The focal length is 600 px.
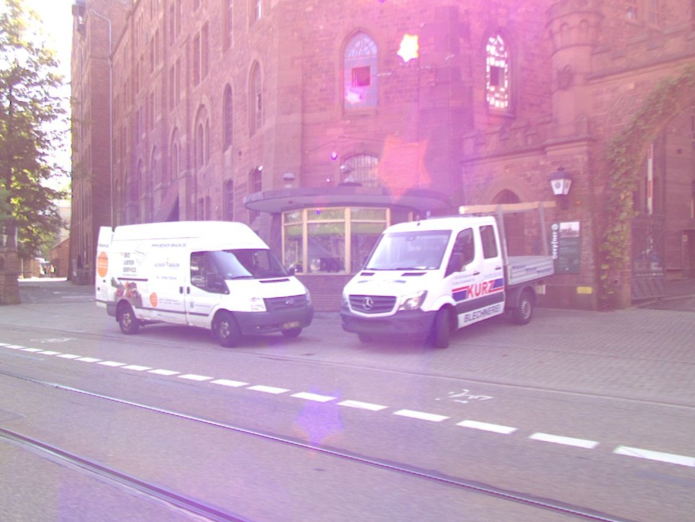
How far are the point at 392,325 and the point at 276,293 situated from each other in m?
2.41

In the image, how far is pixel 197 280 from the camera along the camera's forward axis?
12.4 m

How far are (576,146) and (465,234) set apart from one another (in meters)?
5.69

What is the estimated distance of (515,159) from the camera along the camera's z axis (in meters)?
16.6

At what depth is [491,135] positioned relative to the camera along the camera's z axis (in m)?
17.2

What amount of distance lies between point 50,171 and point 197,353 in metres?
38.8

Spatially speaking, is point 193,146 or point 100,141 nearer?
point 193,146

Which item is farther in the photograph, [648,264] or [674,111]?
[648,264]

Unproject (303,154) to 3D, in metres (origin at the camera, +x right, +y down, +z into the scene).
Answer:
(-1.44, -3.31, 19.01)

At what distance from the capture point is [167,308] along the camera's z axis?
12.6m

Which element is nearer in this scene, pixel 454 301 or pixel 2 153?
pixel 454 301

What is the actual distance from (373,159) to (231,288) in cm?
880

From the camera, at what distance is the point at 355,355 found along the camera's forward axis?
35.2ft

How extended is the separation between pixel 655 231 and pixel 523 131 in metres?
4.13

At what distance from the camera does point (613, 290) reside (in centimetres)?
1480

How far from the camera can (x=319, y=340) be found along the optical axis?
1227 centimetres

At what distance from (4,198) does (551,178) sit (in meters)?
24.1

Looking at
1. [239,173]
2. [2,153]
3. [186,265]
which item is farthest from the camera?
[2,153]

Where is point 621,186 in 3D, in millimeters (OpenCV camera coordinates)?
(6346, -1693, 14603)

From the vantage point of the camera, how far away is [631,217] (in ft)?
47.6

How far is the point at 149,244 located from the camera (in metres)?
13.1

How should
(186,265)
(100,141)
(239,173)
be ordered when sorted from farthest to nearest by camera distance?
(100,141), (239,173), (186,265)

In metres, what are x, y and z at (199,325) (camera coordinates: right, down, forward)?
(-3.05, 1.29, 11.99)
